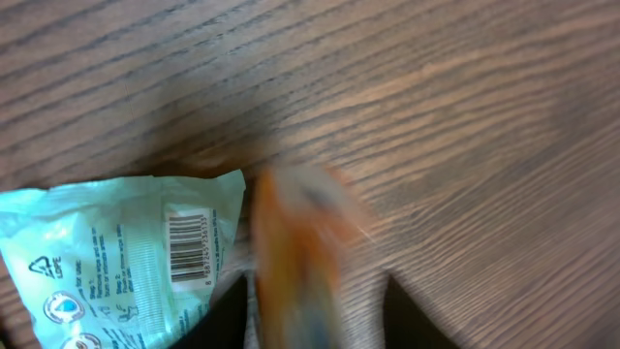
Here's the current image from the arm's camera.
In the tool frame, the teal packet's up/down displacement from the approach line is 0.1 inches up.
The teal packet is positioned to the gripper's left.
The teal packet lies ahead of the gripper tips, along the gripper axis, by 0.7 inches.
